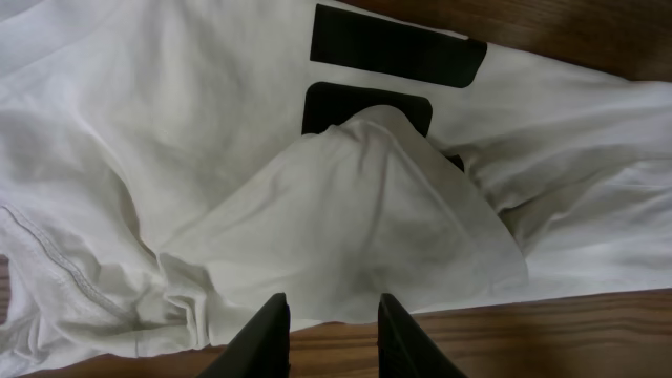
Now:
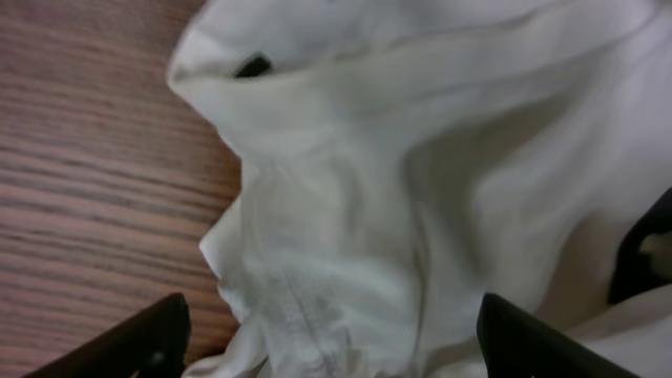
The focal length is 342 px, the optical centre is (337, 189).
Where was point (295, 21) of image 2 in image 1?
out of view
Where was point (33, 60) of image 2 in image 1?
out of view
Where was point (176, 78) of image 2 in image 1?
out of view
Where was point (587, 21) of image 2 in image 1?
out of view
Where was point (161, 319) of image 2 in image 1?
on the gripper
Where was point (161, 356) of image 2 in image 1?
on the gripper
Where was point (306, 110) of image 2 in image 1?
out of view
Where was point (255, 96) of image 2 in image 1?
out of view
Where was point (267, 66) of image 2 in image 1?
out of view
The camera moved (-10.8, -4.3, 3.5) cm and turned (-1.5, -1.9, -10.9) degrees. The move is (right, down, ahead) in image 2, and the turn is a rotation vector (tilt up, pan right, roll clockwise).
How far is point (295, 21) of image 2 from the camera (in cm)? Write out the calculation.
Same point in image 1: out of view, so can't triangulate
Depth by eye: about 8.7 cm
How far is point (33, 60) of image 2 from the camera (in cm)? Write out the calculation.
Same point in image 1: out of view, so can't triangulate
Depth by eye: about 8.5 cm
